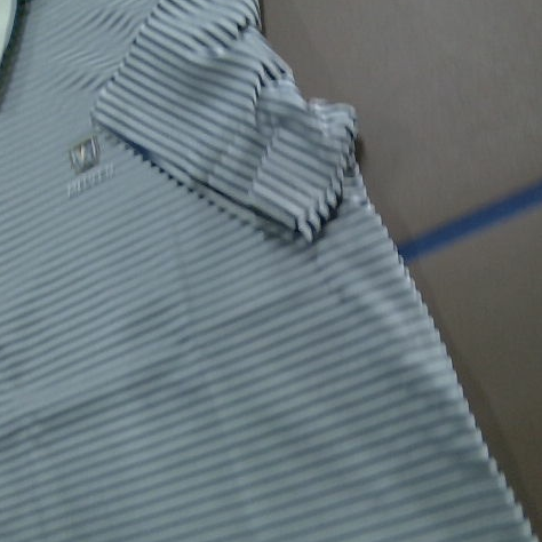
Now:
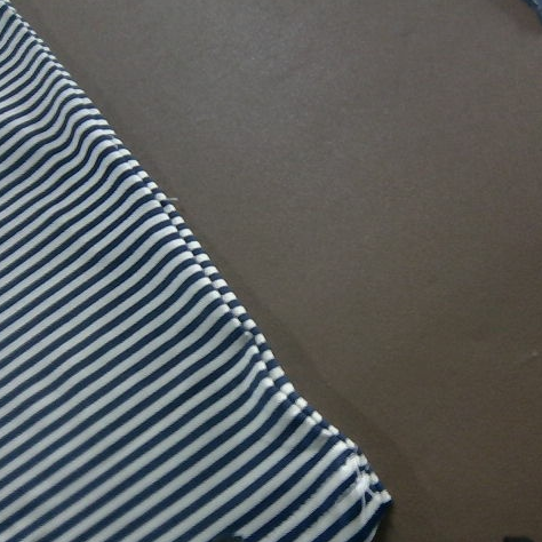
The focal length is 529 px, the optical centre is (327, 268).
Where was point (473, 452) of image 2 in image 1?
out of view
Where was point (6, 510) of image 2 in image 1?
out of view
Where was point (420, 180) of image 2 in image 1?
out of view
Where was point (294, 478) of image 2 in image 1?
out of view
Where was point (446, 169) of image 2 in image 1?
out of view
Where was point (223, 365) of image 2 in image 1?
out of view
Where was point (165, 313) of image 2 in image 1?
out of view
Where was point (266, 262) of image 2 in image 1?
out of view
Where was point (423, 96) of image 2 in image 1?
out of view
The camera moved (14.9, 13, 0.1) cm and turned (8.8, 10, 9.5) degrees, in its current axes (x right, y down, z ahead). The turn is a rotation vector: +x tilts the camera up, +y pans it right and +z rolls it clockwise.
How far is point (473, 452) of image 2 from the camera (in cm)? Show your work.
Same point in image 1: out of view, so can't triangulate
Depth by eye ≈ 16.3 cm
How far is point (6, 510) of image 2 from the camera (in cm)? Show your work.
Same point in image 1: out of view, so can't triangulate
Depth by eye ≈ 17.8 cm
